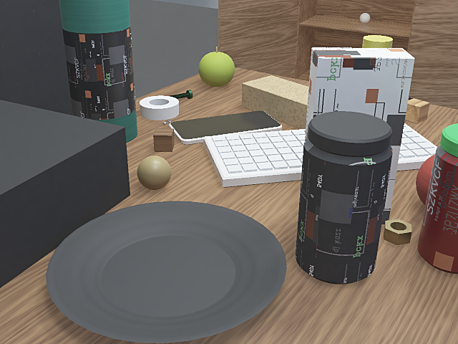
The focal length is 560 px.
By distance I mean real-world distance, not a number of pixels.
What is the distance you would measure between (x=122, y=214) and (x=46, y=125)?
0.434 ft

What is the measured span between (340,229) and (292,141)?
29.3cm

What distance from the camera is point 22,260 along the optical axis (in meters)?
0.507

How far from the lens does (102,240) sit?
21.26 inches

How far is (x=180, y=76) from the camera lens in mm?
3820

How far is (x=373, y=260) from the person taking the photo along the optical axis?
19.68 inches

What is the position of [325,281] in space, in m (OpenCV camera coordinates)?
(0.086, 0.097, 0.497)

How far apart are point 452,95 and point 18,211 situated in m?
1.695

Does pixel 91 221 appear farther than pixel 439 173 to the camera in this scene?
Yes

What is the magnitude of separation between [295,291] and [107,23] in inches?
16.33

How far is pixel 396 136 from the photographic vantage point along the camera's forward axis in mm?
547

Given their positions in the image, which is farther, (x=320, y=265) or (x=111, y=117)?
(x=111, y=117)

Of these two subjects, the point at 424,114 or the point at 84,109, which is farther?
the point at 424,114

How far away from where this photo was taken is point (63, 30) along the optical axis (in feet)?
2.358

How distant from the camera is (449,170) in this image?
477 millimetres

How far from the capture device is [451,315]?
464mm

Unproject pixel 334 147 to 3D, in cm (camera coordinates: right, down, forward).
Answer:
(8.4, -1.9, 44.3)
